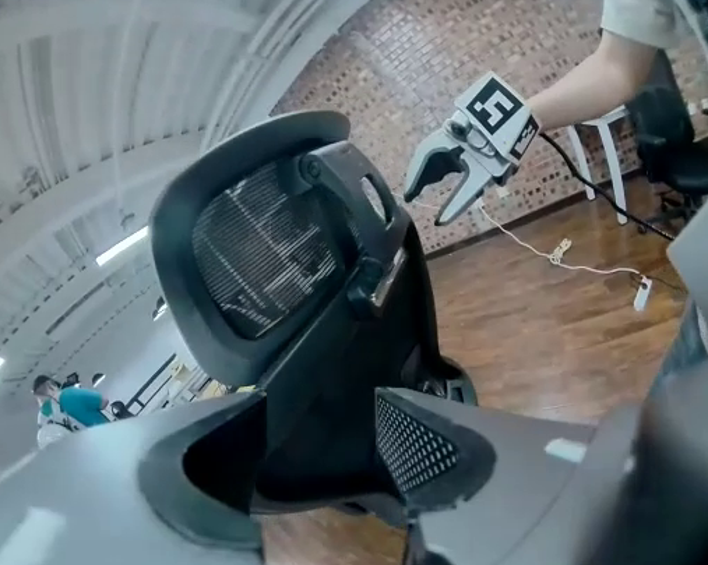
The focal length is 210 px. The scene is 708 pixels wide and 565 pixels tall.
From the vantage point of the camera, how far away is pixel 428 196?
199.9 centimetres

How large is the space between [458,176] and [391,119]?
79.6cm

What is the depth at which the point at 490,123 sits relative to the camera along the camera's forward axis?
210 millimetres

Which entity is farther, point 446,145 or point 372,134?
point 372,134

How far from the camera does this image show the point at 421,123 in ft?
5.26

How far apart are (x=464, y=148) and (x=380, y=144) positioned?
195.0 centimetres

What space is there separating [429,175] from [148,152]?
2.76 m

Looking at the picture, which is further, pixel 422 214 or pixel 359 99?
pixel 422 214

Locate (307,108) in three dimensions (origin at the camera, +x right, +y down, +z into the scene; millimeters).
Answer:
(-413, -1801, 1774)

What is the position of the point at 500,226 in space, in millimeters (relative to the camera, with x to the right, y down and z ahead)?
(1456, -551, 1886)

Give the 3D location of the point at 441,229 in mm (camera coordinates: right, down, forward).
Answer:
(933, -558, 2157)

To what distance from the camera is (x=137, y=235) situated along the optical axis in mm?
1722

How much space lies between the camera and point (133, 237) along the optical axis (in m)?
1.68

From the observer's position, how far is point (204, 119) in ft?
5.92

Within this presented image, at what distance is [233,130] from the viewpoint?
6.950 feet

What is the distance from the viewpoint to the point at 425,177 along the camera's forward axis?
0.31 meters

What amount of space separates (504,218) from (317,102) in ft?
7.03

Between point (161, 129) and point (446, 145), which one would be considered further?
point (161, 129)

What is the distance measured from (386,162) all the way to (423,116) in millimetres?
551

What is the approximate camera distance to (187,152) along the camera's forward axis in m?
1.77

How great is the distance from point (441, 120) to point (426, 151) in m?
1.86
